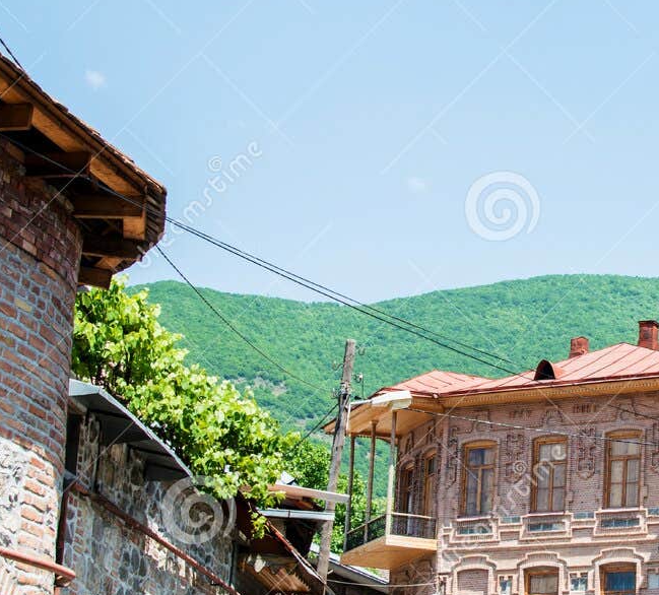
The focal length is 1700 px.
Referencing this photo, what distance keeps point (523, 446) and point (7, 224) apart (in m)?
36.7

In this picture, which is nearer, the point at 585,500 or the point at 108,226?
the point at 108,226

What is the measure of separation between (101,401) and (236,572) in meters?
7.08

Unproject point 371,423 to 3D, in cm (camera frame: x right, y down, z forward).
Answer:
(118, 359, 4803)

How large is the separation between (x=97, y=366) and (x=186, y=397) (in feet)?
5.41

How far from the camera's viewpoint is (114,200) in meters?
11.7

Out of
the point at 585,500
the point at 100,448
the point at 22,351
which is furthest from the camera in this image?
the point at 585,500

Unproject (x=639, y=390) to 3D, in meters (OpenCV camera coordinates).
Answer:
(8.23, 2.47, 44.96)

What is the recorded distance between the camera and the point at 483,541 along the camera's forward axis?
46.1 m

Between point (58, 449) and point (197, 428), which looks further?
point (197, 428)

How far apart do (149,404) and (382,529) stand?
2331cm

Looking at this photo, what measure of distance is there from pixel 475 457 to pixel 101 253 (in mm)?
35941

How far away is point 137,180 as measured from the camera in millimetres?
11587

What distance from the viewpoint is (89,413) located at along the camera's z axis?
13.5 metres

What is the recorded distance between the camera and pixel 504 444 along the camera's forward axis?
46860mm

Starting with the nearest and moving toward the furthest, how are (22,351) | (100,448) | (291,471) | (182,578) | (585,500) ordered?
(22,351) < (100,448) < (182,578) < (585,500) < (291,471)

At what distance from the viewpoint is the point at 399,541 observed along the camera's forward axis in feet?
153

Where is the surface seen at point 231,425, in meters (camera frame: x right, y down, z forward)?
(-1.57, 2.04, 26.95)

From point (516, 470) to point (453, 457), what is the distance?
205 centimetres

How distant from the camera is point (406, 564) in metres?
48.6

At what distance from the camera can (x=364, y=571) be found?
59.4 meters

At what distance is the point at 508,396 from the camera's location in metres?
46.4

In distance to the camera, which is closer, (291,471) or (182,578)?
(182,578)
